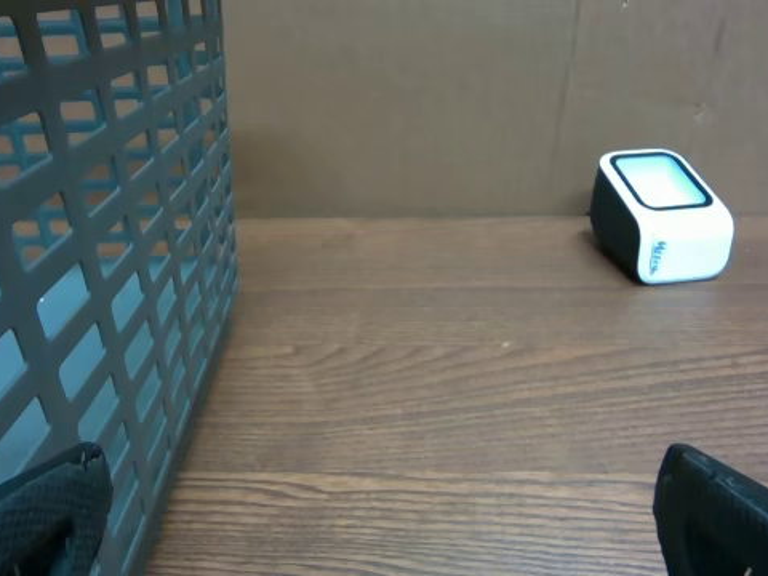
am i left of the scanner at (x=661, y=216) yes
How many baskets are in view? One
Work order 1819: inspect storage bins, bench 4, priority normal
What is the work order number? 1819
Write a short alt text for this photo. A grey-blue plastic basket and a small white and black device sit on a brown wood-grain surface, with dark gripper tips at the lower corners.
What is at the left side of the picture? A grey-blue plastic basket with holes
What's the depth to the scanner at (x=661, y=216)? 45.2 cm
